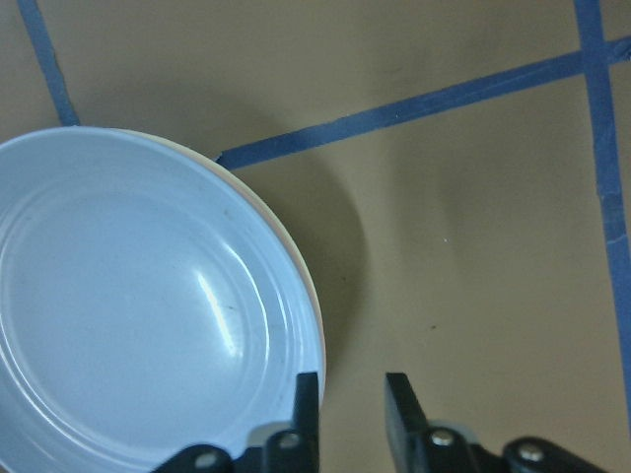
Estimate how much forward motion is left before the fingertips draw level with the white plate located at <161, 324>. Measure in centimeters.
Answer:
8.0 cm
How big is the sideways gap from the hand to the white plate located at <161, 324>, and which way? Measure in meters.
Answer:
left 0.094 m
